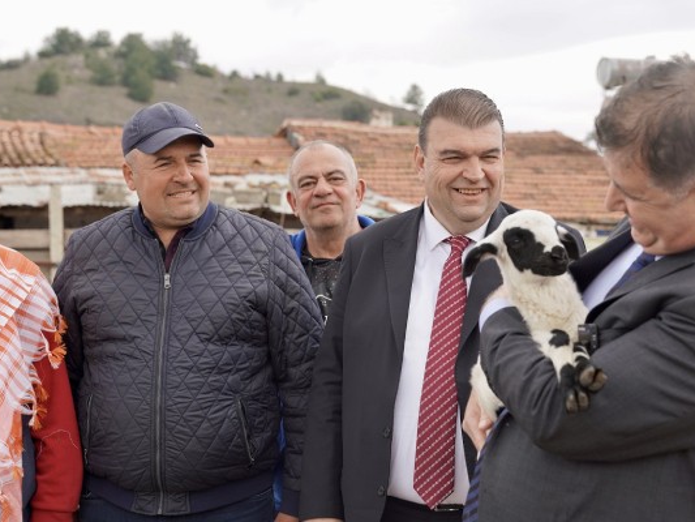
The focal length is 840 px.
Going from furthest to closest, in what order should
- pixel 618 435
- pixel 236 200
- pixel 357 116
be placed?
pixel 357 116 → pixel 236 200 → pixel 618 435

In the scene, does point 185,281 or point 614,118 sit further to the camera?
point 185,281

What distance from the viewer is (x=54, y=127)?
15.6 m

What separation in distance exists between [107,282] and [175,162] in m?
0.50

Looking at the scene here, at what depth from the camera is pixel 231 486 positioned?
119 inches

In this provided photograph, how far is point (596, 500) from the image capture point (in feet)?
5.77

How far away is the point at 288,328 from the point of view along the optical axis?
3116mm

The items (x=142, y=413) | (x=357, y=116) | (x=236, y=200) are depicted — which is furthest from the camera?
(x=357, y=116)

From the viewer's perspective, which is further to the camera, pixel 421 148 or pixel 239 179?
pixel 239 179

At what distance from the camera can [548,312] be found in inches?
80.6

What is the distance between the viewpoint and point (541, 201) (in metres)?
15.7

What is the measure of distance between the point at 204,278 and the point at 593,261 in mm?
1411

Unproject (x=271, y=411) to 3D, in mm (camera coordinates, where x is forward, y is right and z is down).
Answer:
(3117, -278, 556)

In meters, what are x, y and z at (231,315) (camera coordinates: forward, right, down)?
(2.98, -0.41, 0.19)

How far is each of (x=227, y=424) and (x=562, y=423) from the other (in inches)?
59.6

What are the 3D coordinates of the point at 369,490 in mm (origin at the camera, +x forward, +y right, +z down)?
(2748, 73, 748)

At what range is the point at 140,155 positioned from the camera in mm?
3125

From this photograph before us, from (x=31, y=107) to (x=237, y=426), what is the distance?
58.8 metres

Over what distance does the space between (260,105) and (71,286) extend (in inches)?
2460

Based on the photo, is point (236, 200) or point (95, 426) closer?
point (95, 426)

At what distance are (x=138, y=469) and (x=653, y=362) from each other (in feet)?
6.14

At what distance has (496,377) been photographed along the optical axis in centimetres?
189

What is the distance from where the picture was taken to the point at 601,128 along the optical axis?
1721 mm
